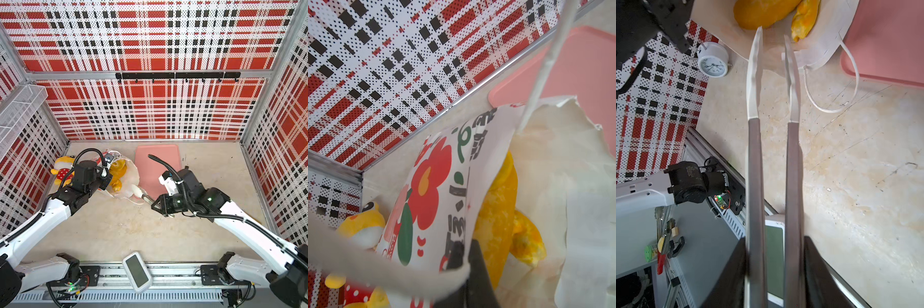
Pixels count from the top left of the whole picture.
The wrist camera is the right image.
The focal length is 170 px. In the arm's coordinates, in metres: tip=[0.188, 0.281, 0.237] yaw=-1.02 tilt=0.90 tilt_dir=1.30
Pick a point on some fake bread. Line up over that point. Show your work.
Fake bread: at (762, 13)
Going straight down, the gripper lands at: (866, 202)
Gap right in the image ≈ -0.095 m
Gap up in the image ≈ 0.268 m
Image right, in the arm's axes = (cos(yaw), sin(yaw)) = (cos(-1.02), sin(-1.02)) = (0.523, -0.852)
Image up, in the arm's axes = (-sin(yaw), cos(yaw)) = (0.852, 0.523)
Move = gap right · image right + gap up · image up = -0.095 · (0.523, -0.852) + 0.268 · (0.852, 0.523) = (0.179, 0.221) m
Goal = tip + move = (0.188, 0.281) + (0.179, 0.221) = (0.367, 0.502) m
Length of the move = √(0.179² + 0.221²) = 0.284 m
Lined up to begin with (within 0.02 m)? 0.284 ≥ 0.02, so no
